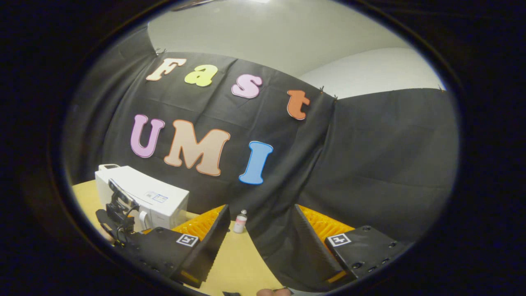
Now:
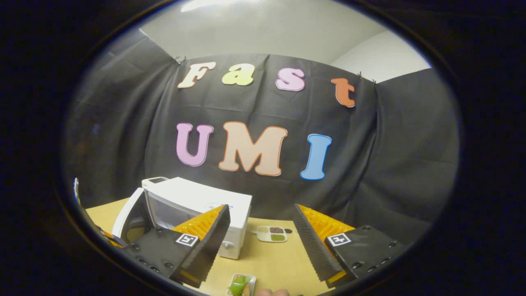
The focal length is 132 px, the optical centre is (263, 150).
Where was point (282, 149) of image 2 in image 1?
[223, 152]
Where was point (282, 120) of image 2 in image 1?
[227, 124]
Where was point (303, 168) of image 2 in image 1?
[241, 172]
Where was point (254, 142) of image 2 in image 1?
[198, 141]
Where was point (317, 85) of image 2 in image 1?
[270, 94]
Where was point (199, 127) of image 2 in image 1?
[152, 121]
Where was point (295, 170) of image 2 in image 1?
[234, 173]
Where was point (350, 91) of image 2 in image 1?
[304, 104]
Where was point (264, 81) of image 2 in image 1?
[221, 85]
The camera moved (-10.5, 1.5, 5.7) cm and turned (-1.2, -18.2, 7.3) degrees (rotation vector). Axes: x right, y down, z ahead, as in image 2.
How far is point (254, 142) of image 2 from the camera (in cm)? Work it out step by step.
Match in image 1: (198, 141)
Lens distortion: too large to triangulate
Estimated depth ≈ 77.8 cm
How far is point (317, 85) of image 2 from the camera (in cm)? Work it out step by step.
Match in image 1: (270, 94)
Lens distortion: too large to triangulate
Estimated depth ≈ 76.4 cm
